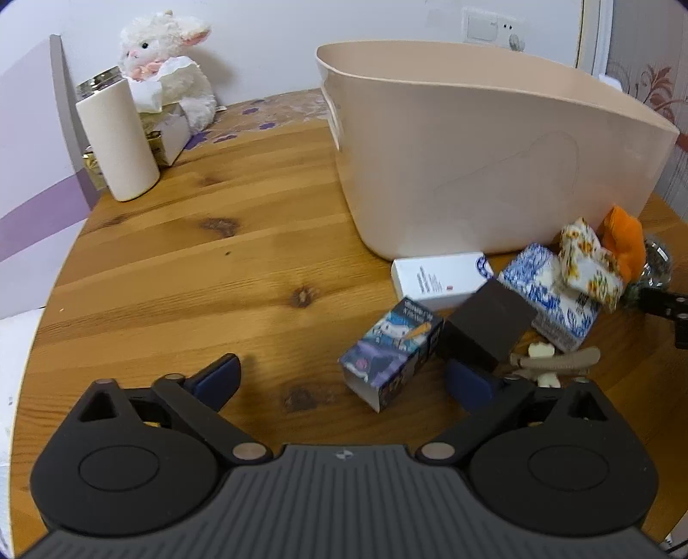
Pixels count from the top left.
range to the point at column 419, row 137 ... 126 millimetres
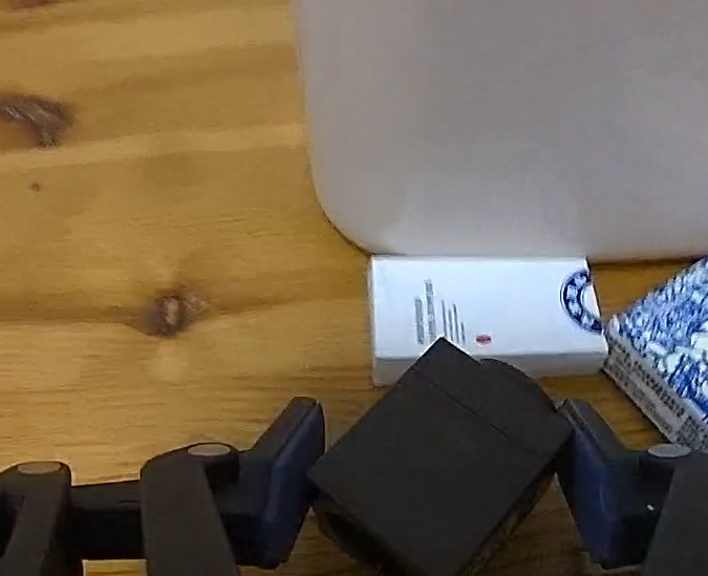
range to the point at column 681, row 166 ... 176 millimetres
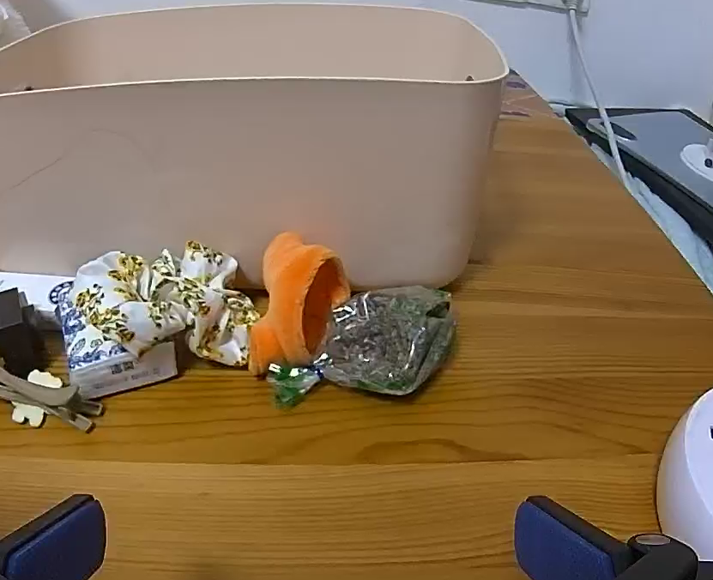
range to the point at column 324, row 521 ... 217 millimetres
